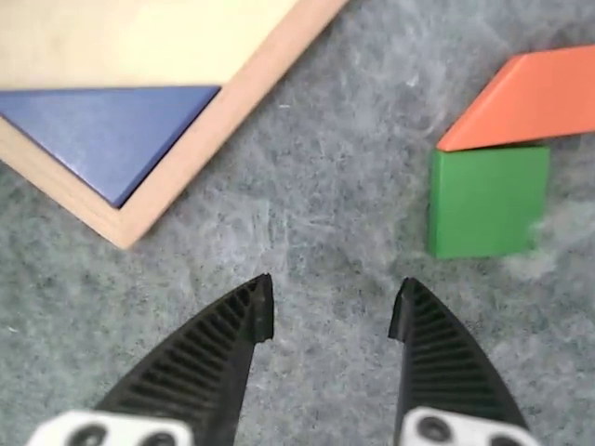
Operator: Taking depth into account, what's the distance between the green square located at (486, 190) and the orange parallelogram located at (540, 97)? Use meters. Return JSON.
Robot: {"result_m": 0.031}
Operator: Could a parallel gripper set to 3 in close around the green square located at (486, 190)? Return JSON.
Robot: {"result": true}
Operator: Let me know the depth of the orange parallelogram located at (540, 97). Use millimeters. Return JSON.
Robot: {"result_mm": 126}
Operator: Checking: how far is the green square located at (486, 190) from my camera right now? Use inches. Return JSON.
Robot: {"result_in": 5.2}
